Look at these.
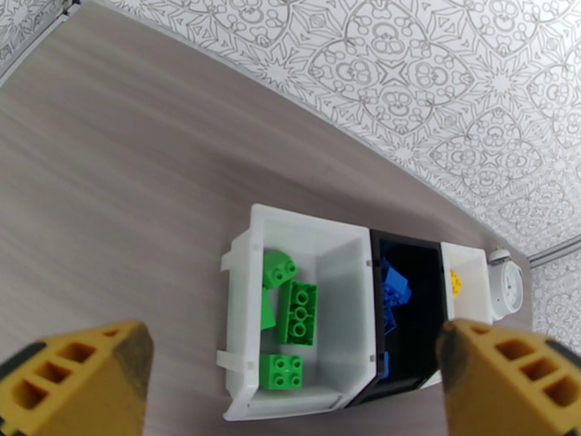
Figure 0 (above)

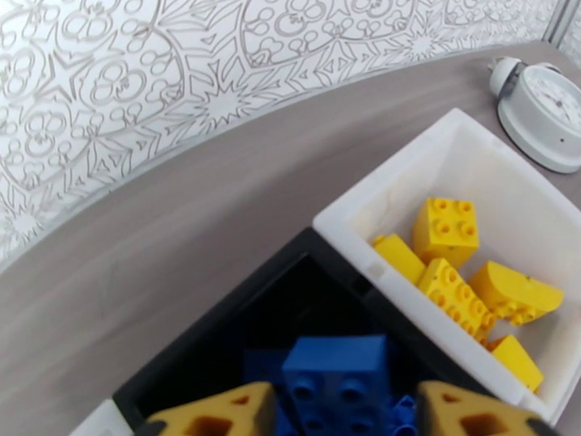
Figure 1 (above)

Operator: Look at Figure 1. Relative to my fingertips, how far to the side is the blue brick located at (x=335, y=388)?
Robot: 0.3 cm left
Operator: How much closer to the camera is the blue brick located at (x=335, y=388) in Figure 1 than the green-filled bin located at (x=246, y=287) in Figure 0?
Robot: 13.1 cm
